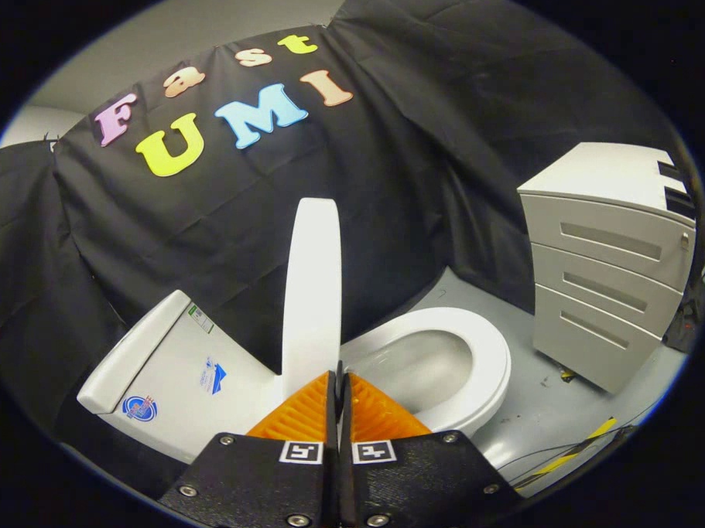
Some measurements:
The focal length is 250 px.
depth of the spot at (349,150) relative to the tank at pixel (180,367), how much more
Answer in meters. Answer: 0.786
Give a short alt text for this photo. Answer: Gripper facing a white toilet, black backdrop
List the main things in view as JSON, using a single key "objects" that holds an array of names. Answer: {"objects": ["toilet", "drawer cabinet", "black cloth backdrop", "colourful letters", "gripper with orange fingers", "yellow and black striped tape"]}
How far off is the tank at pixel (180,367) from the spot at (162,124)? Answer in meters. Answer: 1.249
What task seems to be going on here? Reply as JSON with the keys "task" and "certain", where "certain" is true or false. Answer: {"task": "possibly handling or closing the raised toilet lid with a gripper", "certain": false}
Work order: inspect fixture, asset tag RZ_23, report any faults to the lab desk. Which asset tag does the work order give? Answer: RZ_23
